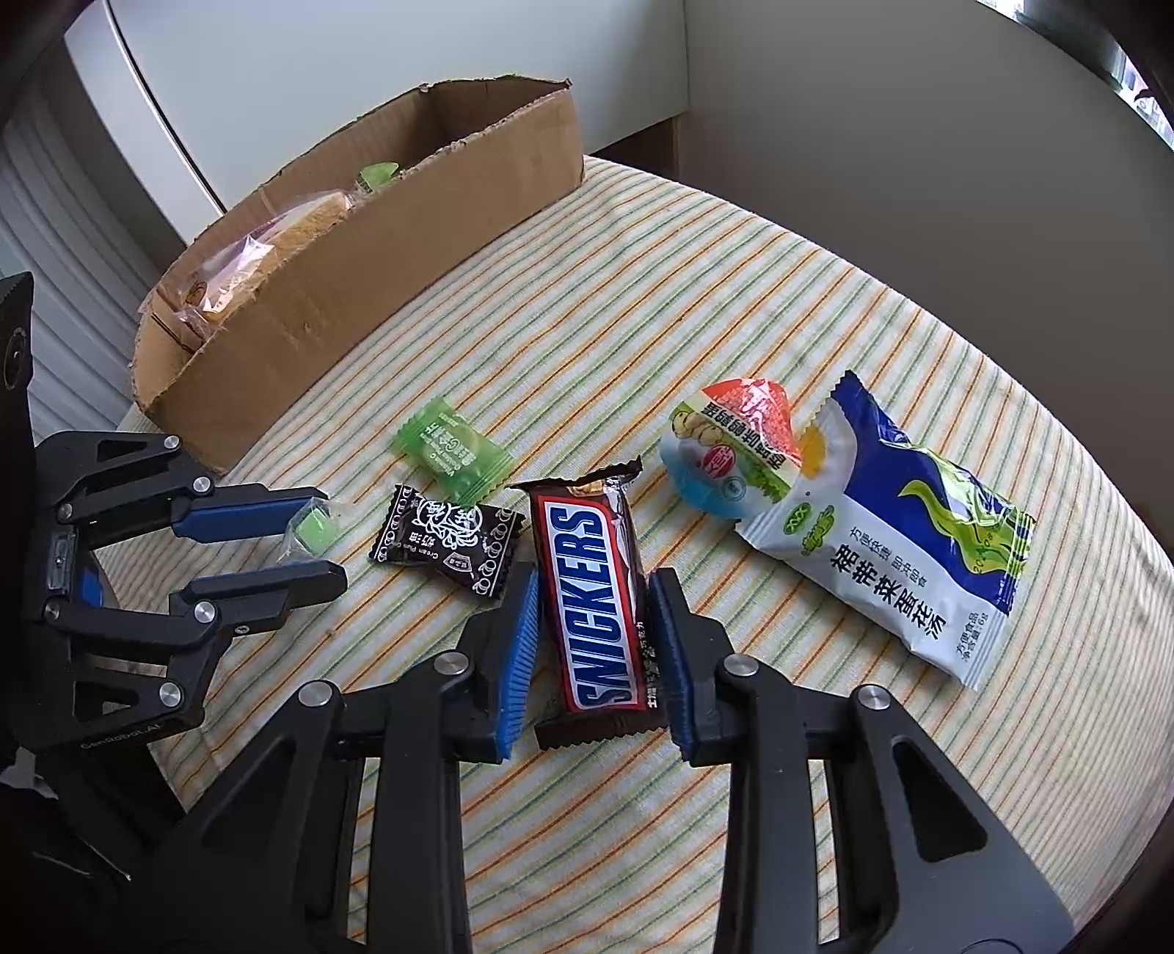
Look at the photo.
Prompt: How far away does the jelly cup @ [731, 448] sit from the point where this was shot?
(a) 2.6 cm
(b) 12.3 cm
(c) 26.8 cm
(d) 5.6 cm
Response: b

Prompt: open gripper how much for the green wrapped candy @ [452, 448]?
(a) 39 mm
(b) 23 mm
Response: b

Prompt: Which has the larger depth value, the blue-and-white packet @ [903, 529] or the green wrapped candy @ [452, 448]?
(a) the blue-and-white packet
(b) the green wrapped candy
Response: b

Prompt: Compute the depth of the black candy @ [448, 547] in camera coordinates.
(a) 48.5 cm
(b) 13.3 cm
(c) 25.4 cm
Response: b

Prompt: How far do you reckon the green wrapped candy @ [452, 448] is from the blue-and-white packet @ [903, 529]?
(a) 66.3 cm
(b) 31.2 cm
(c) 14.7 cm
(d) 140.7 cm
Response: c

